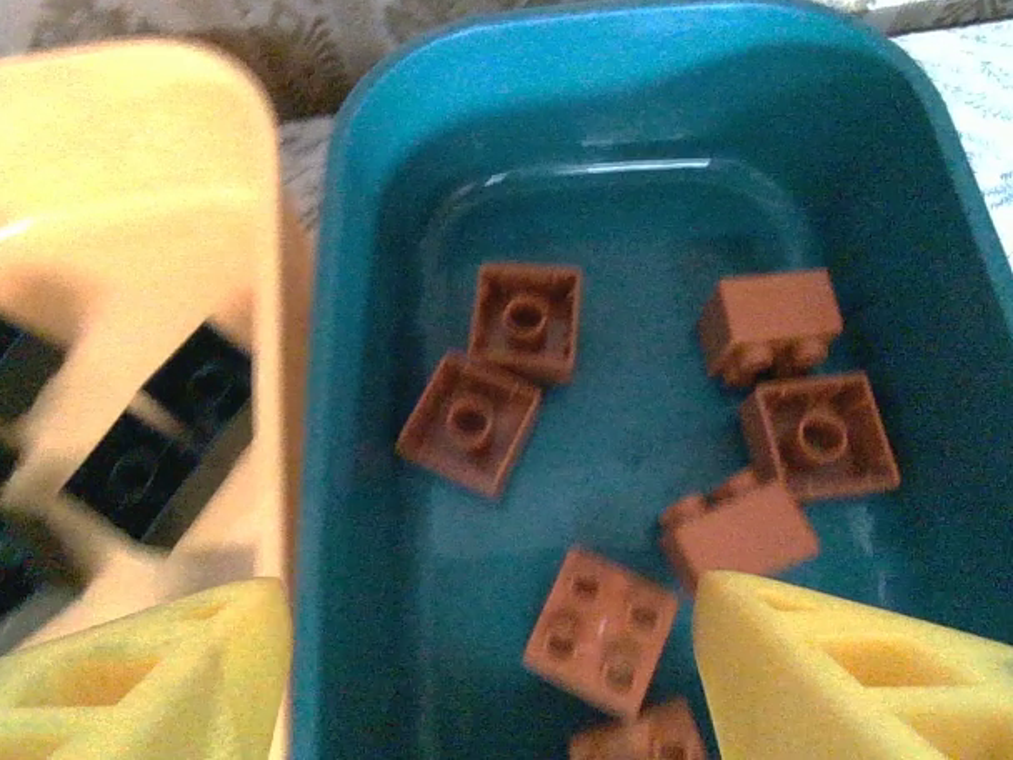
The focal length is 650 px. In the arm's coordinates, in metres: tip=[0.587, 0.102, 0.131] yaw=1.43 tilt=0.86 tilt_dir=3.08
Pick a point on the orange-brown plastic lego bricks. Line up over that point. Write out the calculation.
Orange-brown plastic lego bricks: at (522, 319)
Where the gripper would land: (522, 626)
Error right in the image ≈ 0.003 m
Error up in the image ≈ 0.089 m
Image right, in the arm's axes = (cos(yaw), sin(yaw)) = (cos(1.43), sin(1.43)) = (0.140, 0.990)
Image up, in the arm's axes = (-sin(yaw), cos(yaw)) = (-0.990, 0.140)
Move = error right · image right + error up · image up = 0.003 · (0.140, 0.990) + 0.089 · (-0.990, 0.140) = (-0.088, 0.015) m
Target = tip + move = (0.587, 0.102) + (-0.088, 0.015) = (0.499, 0.117) m
Length of the move = √((-0.088)² + 0.015²) = 0.089 m
Lined up before moving (within 0.02 m)? 0.089 ≥ 0.02, so no
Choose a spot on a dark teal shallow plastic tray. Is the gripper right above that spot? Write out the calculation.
Dark teal shallow plastic tray: at (372, 510)
Where the gripper would land: (522, 626)
Error right in the image ≈ -0.038 m
Error up in the image ≈ 0.028 m
Image right, in the arm's axes = (cos(yaw), sin(yaw)) = (cos(1.43), sin(1.43)) = (0.140, 0.990)
Image up, in the arm's axes = (-sin(yaw), cos(yaw)) = (-0.990, 0.140)
Move = error right · image right + error up · image up = -0.038 · (0.140, 0.990) + 0.028 · (-0.990, 0.140) = (-0.033, -0.034) m
Target = tip + move = (0.587, 0.102) + (-0.033, -0.034) = (0.554, 0.068) m
Length of the move = √((-0.033)² + (-0.034)²) = 0.047 m
Lined up (within 0.02 m)? 0.047 ≥ 0.02, so no
